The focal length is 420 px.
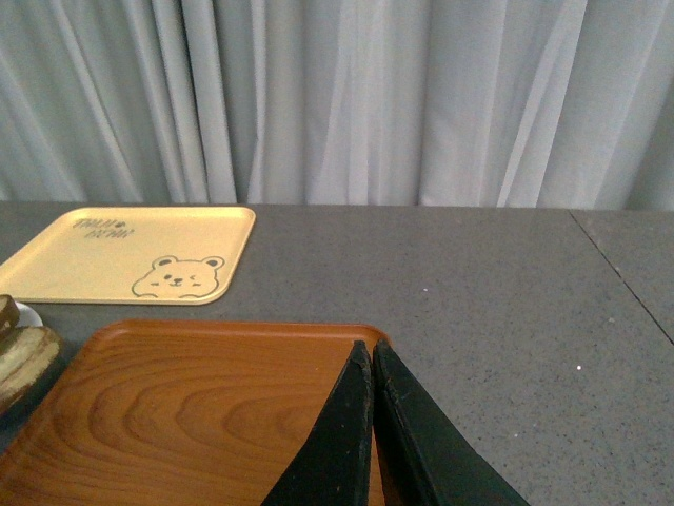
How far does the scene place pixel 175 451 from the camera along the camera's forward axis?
0.334 m

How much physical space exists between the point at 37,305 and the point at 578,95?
29.02 inches

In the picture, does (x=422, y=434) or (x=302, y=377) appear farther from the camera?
(x=302, y=377)

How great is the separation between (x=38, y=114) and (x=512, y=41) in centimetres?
70.1

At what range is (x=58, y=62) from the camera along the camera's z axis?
0.613m

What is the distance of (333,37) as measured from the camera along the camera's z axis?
1.750 feet

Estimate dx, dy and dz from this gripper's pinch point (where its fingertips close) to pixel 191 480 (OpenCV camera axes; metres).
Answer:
(-0.118, 0.145, 0.214)

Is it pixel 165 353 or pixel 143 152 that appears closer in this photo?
pixel 165 353

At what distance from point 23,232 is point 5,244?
3.5 centimetres

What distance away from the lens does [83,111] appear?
2.133 feet

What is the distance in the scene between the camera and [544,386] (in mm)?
384

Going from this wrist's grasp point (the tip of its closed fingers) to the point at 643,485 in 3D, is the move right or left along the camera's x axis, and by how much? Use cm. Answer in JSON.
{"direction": "right", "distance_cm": 21.9}

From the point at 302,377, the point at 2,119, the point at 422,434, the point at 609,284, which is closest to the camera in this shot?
the point at 422,434

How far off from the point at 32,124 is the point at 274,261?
460 mm

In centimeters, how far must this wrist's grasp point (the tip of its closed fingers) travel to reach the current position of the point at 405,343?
34.5

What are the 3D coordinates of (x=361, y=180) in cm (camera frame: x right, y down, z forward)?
(3.9, -12.2, 66.4)

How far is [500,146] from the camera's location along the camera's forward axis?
0.607 m

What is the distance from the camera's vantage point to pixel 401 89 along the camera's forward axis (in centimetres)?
60.0

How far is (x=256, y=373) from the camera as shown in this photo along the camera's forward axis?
15.73 inches

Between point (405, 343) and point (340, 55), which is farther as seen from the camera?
point (340, 55)

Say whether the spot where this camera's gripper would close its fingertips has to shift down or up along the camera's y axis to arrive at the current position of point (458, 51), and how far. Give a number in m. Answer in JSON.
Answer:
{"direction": "up", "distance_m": 0.288}

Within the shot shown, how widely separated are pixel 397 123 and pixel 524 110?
176 mm

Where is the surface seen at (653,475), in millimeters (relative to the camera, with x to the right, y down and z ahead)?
(238, 164, 314)

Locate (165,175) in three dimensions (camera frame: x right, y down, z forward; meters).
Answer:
(-0.284, -0.136, 0.691)

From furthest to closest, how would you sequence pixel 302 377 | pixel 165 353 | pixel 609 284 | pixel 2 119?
pixel 2 119 > pixel 609 284 > pixel 165 353 > pixel 302 377

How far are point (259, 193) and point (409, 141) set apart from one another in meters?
0.256

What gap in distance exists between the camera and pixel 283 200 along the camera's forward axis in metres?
0.715
